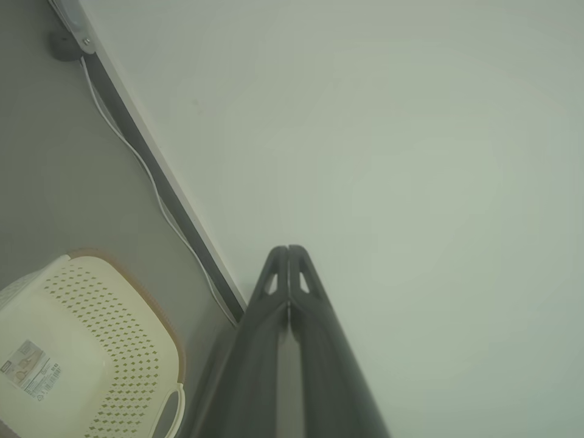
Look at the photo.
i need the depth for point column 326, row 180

about 29.4in

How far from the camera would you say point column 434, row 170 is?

about 27.4in

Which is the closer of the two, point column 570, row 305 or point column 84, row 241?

point column 84, row 241

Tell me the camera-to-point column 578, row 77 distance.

about 22.1in

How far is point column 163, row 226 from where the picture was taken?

about 31.6in

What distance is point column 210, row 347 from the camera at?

about 33.4in

